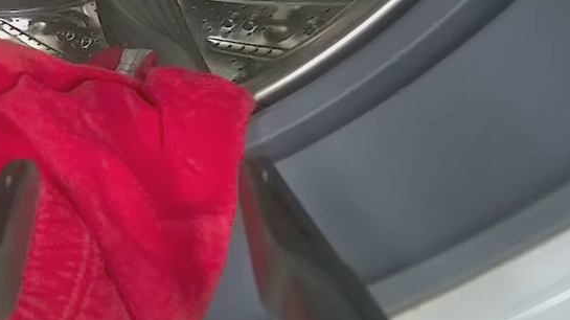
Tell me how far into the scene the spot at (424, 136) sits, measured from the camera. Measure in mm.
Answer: 173
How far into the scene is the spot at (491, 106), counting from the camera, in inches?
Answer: 6.7
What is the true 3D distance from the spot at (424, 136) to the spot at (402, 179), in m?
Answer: 0.015
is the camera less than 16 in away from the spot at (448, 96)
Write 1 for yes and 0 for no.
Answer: 1
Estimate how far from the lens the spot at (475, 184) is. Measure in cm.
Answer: 16.2
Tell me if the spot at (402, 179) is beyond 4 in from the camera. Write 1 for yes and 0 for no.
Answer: 1
